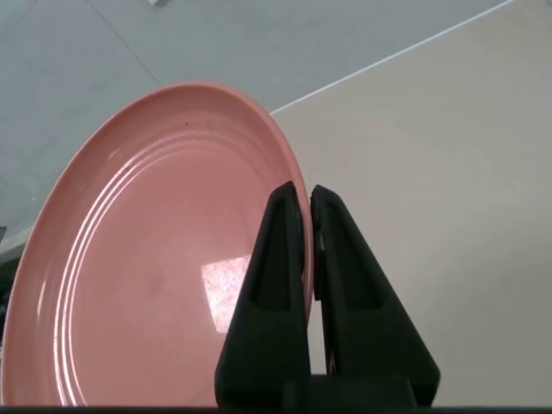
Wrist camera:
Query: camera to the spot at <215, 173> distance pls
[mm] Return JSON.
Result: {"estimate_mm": 158}
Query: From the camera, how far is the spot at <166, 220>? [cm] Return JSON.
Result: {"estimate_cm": 16.8}
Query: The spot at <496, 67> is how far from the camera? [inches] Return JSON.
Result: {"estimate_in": 17.4}
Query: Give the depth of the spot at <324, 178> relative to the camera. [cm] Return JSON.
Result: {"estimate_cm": 48.5}
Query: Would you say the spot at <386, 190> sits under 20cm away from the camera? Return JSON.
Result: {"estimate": false}
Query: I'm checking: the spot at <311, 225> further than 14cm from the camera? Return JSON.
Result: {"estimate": false}
